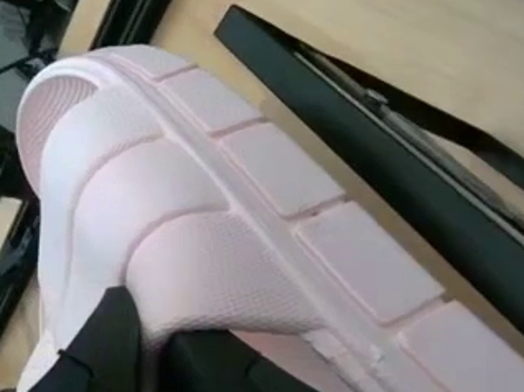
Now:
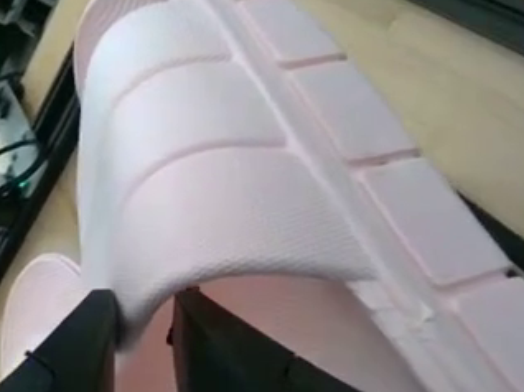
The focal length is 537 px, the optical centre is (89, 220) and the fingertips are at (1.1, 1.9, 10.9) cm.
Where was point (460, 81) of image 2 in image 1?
[496, 36]
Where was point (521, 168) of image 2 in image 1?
out of view
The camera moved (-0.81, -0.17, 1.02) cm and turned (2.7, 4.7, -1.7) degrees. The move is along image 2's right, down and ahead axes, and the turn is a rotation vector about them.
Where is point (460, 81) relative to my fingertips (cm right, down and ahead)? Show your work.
In image 1: (496, 36)
Lens distortion: small
Corrected for the turn = (496, 36) rotated by (-2.7, -4.7, 1.7) degrees = (430, 84)
Parallax in x = 430 - 460 = -30 px
Pixels from centre = 430 - 89 = 341 px
Depth = (focal length * move right - pixels from centre * move ahead) / parallax = (537 * (-0.81) - 341 * 1.02) / (-30) = (-434.97 - 347.82) / (-30) = -782.79 / (-30) = 26.1 cm
Right of the camera ≈ 18.2 cm
Down from the camera ≈ -6.8 cm
Offset = (right, down, depth) - fingertips = (18.2, -6.8, 26.1) - (1.1, 1.9, 10.9) = (17.1, -8.7, 15.2) cm
Is that point where the fingertips would close? no
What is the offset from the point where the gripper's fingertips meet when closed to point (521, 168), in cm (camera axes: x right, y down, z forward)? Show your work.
In image 1: out of view, so can't triangulate
Depth by eye ≈ 24.4 cm
Right of the camera ≈ 19.9 cm
Down from the camera ≈ -2.4 cm
Offset = (right, down, depth) - fingertips = (19.9, -2.4, 24.4) - (1.1, 1.9, 10.9) = (18.8, -4.3, 13.5) cm
Is that point where the fingertips would close? no
